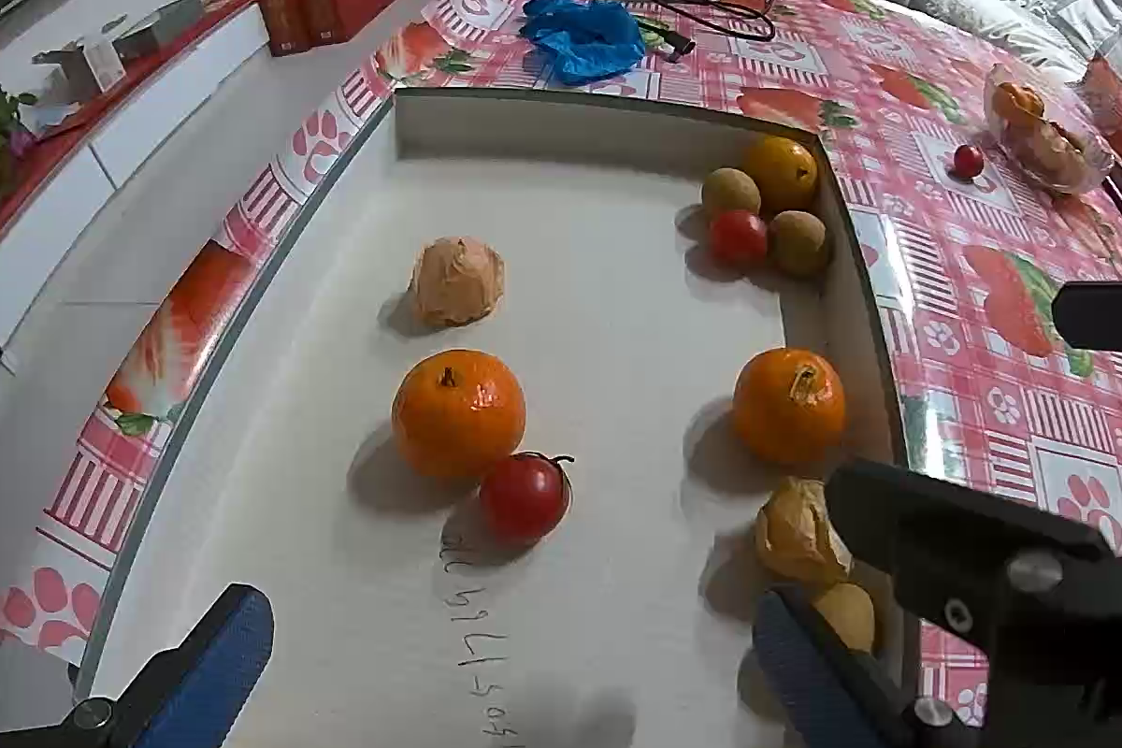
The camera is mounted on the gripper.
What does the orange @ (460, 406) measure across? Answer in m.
I'd put it at 0.036 m.
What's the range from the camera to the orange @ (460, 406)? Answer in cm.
14.9 cm or so.
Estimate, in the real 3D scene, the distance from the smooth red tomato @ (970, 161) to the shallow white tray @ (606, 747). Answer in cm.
37.4 cm
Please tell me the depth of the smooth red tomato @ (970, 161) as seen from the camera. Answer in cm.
Roughly 24.1 cm from the viewpoint.
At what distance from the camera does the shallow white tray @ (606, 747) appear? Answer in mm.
About 130 mm from the camera.
